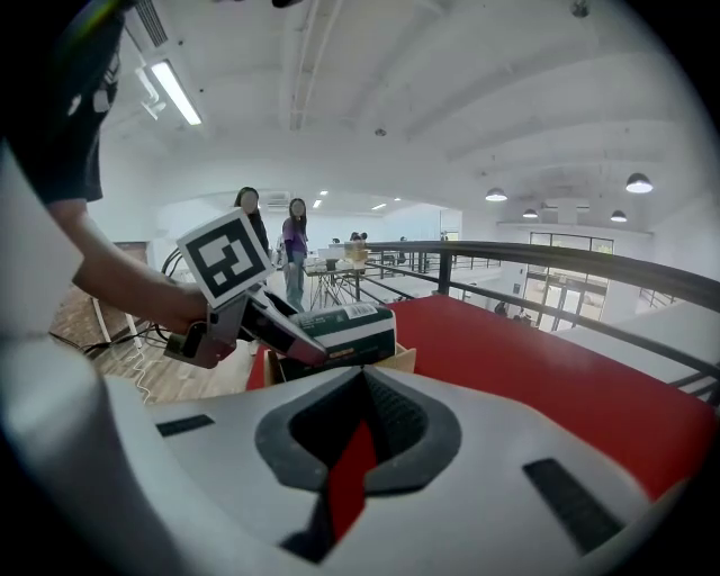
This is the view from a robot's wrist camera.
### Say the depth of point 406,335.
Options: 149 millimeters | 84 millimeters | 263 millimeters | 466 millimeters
466 millimeters

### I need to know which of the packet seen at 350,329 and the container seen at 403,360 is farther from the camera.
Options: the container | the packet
the container

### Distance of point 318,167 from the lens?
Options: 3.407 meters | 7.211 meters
3.407 meters

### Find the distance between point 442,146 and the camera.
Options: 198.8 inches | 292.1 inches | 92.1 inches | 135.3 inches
135.3 inches

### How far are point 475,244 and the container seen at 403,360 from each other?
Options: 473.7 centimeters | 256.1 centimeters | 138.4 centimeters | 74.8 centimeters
74.8 centimeters

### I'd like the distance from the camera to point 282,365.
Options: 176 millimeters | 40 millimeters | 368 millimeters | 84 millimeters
176 millimeters

